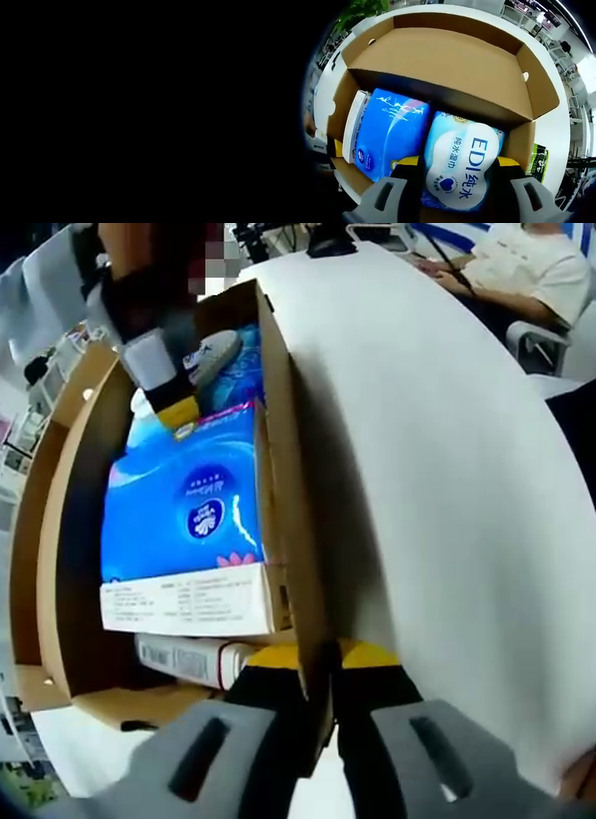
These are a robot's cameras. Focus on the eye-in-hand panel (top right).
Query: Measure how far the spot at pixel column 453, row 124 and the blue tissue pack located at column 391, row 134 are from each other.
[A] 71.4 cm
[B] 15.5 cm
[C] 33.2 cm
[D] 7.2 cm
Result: [D] 7.2 cm
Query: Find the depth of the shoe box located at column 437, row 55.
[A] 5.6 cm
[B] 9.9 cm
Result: [B] 9.9 cm
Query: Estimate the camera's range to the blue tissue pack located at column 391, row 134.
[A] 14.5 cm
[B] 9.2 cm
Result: [B] 9.2 cm
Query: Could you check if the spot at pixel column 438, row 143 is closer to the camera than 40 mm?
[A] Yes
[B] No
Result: [B] No
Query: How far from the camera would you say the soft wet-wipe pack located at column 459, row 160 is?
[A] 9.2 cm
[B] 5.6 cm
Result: [A] 9.2 cm
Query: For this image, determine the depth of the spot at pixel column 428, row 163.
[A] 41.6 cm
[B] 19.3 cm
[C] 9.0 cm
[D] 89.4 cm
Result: [C] 9.0 cm
